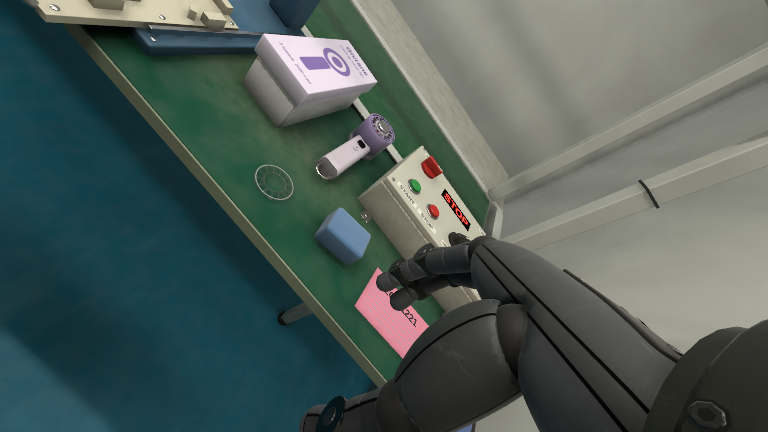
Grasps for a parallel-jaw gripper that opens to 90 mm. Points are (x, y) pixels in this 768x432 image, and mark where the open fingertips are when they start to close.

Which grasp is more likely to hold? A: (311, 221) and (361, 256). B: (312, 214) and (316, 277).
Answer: A

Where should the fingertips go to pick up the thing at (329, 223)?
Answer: [[329, 211], [341, 269]]

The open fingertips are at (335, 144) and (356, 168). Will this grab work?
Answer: Yes

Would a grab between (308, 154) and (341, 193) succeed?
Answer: No

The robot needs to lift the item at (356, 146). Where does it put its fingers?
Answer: [[335, 143], [358, 168]]

